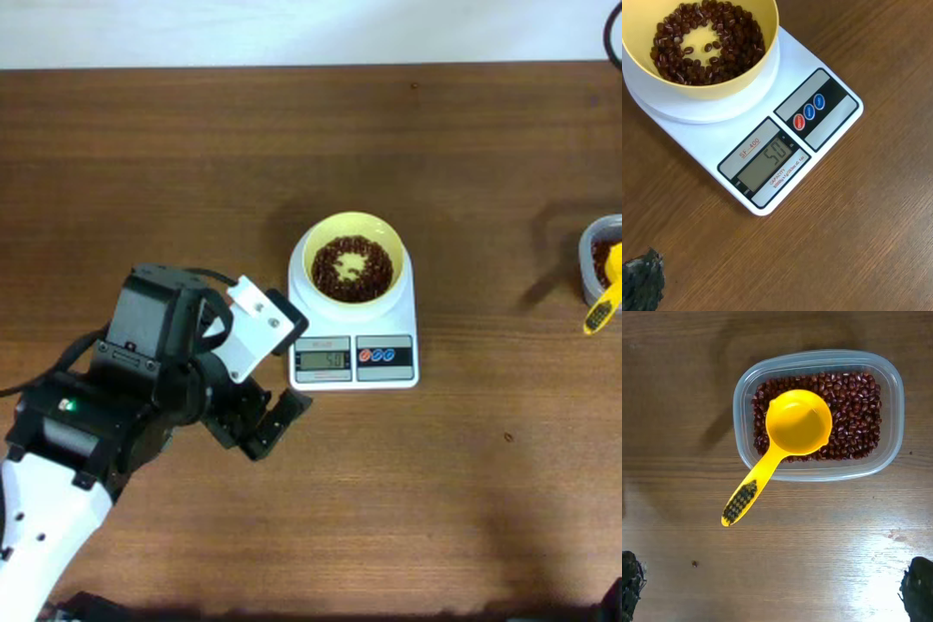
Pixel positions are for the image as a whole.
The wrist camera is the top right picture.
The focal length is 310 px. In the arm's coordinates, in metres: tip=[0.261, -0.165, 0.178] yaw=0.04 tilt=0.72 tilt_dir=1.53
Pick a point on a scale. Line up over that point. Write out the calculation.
Scale: at (832, 114)
Spot straight below the gripper: (792, 257)
Error right in the image ≈ 0.034 m
Error up in the image ≈ 0.133 m
Image right, in the arm's axes = (cos(yaw), sin(yaw)) = (cos(0.04), sin(0.04)) = (0.999, 0.040)
Image up, in the arm's axes = (-sin(yaw), cos(yaw)) = (-0.040, 0.999)
Move = error right × image right + error up × image up = 0.034 × (0.999, 0.040) + 0.133 × (-0.040, 0.999) = (0.029, 0.134) m
New position = tip + move = (0.261, -0.165) + (0.029, 0.134) = (0.290, -0.031) m
Distance to move = √(0.029² + 0.134²) = 0.137 m
Lined up already (within 0.02 m)? 0.137 ≥ 0.02, so no
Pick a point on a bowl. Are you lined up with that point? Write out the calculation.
Bowl: at (748, 80)
Spot straight below the gripper: (792, 257)
Error right in the image ≈ -0.041 m
Error up in the image ≈ 0.138 m
Image right, in the arm's axes = (cos(yaw), sin(yaw)) = (cos(0.04), sin(0.04)) = (0.999, 0.040)
Image up, in the arm's axes = (-sin(yaw), cos(yaw)) = (-0.040, 0.999)
Move = error right × image right + error up × image up = -0.041 × (0.999, 0.040) + 0.138 × (-0.040, 0.999) = (-0.046, 0.136) m
New position = tip + move = (0.261, -0.165) + (-0.046, 0.136) = (0.215, -0.029) m
Distance to move = √((-0.046)² + 0.136²) = 0.144 m
Lined up (within 0.02 m)? 0.144 ≥ 0.02, so no
